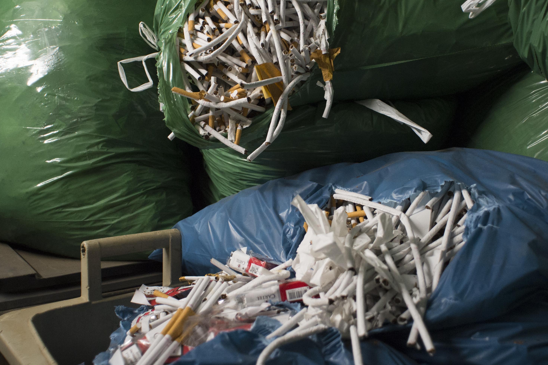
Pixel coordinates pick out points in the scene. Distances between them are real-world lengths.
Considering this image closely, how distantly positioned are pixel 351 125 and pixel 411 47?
184mm

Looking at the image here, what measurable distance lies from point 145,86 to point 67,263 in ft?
1.41

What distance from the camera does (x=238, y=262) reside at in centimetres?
90

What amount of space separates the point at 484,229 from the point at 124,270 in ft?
2.53

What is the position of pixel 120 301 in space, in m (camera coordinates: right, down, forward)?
(-0.27, 0.21, 0.94)

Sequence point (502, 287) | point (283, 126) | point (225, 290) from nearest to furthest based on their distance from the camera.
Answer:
1. point (502, 287)
2. point (225, 290)
3. point (283, 126)

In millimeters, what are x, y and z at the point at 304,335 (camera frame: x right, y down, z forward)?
(36, 177, 605)

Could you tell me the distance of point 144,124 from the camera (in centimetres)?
125

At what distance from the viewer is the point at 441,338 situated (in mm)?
647

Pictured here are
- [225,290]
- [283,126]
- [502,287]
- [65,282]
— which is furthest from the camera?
[65,282]

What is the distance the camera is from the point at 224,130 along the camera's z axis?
90 cm

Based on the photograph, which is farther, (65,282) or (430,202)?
(65,282)

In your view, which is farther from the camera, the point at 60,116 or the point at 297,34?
the point at 60,116

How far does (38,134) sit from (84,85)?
15 cm

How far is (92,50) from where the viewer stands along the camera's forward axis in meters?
1.20

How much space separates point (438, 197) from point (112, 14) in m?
0.87

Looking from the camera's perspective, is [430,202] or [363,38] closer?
[430,202]

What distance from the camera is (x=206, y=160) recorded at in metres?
1.27

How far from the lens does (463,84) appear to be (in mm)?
1075

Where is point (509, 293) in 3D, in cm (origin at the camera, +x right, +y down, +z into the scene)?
(29, 13, 62)

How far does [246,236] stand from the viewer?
997mm

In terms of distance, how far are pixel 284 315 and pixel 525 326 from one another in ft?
0.98

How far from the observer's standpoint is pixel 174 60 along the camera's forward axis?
88 cm
